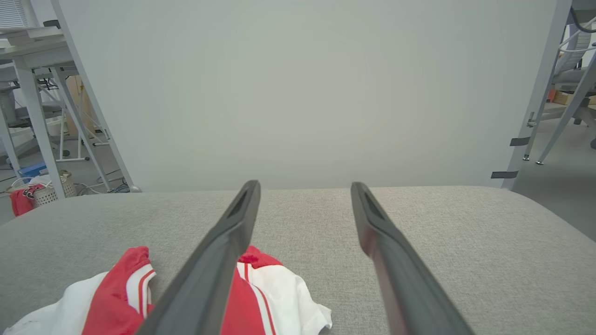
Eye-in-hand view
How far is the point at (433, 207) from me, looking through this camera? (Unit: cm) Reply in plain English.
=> From where the picture was taken, the point at (433, 207) is about 36.6 cm away.
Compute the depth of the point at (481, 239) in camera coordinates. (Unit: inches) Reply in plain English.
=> The point at (481, 239) lies at roughly 11.5 in from the camera.
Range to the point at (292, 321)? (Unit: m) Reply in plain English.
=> The z-distance from the camera to the point at (292, 321) is 0.197 m.
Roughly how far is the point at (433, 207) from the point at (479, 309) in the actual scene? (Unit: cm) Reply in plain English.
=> The Euclidean distance from the point at (433, 207) to the point at (479, 309) measures 17.7 cm.
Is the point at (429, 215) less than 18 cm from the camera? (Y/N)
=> N
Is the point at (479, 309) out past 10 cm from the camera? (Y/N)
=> Y
